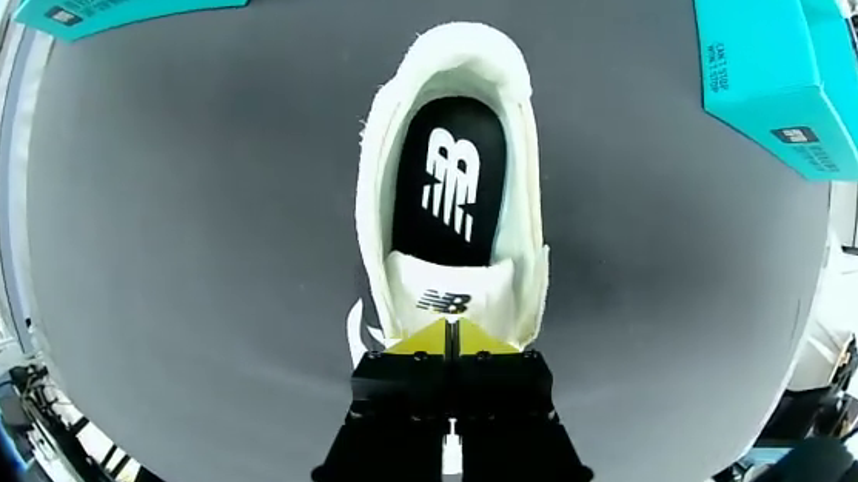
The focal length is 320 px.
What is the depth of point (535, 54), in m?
0.217
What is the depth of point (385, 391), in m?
0.063
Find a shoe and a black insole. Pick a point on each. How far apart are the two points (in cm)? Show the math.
Shoe: pixel (449, 214), depth: about 17.5 cm
Black insole: pixel (452, 164), depth: about 17.3 cm
Gap in the image plane: about 2.7 cm
Depth gap = 17.5 - 17.3 = 0.2 cm
Total distance = sqrt(gap in the image plane^2 + depth gap^2) = sqrt(2.7^2 + 0.2^2) = 2.7 cm
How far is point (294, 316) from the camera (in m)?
0.208
